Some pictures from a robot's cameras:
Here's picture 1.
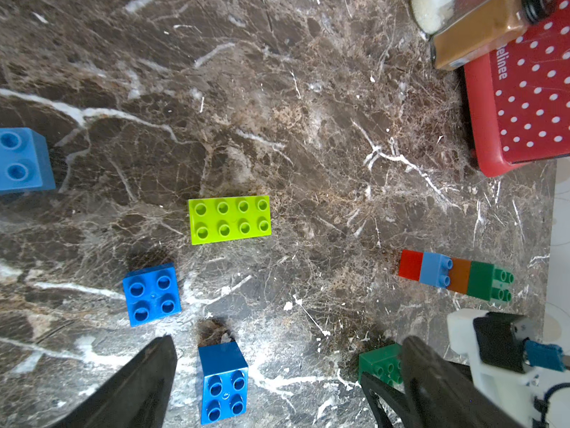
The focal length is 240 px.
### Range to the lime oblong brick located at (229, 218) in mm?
187 millimeters

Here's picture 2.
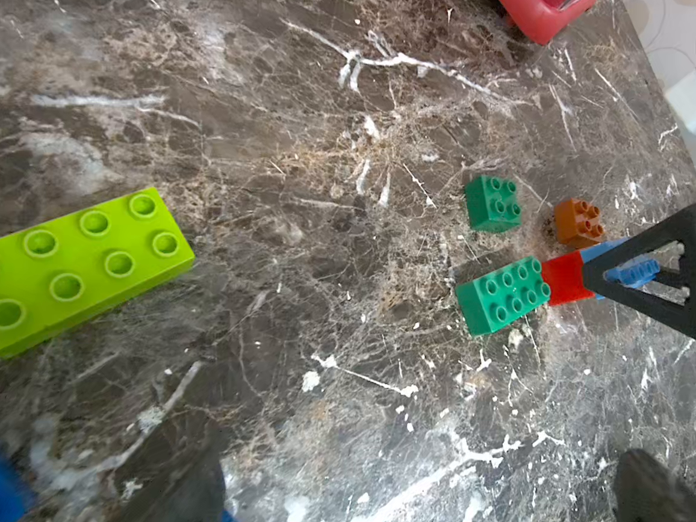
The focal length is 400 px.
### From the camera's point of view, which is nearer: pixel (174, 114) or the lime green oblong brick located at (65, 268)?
the lime green oblong brick located at (65, 268)

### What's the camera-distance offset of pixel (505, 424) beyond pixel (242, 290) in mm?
44 millimeters

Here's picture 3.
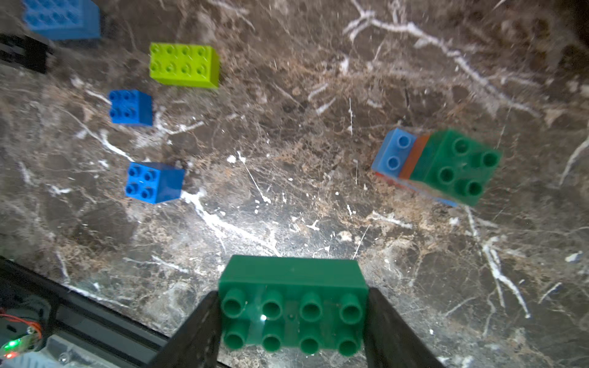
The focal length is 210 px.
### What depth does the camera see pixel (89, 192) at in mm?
248 millimeters

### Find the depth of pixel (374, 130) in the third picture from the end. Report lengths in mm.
281 millimeters

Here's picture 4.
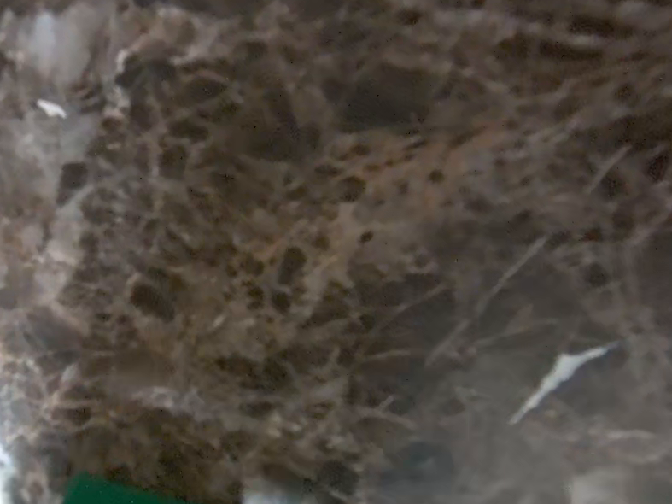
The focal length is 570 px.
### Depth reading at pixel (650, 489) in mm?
114 millimeters

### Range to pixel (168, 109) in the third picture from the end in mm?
207 millimeters

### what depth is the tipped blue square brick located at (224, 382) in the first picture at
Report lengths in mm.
167 millimeters

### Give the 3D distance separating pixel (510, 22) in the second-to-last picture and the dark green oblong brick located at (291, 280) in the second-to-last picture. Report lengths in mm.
291 millimeters

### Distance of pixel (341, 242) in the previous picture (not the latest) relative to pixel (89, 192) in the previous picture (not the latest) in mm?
304 millimeters

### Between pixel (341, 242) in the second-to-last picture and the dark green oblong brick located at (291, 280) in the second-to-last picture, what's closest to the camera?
the dark green oblong brick located at (291, 280) in the second-to-last picture

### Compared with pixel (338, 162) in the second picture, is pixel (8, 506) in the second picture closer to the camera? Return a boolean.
true

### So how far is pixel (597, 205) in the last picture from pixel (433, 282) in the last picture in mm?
25 millimeters

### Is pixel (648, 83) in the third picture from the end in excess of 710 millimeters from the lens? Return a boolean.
false

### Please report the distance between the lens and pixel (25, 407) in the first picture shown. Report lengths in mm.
151 millimeters

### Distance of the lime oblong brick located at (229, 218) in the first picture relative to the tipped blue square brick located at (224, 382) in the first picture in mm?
108 millimeters

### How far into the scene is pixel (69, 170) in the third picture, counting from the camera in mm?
249 millimeters

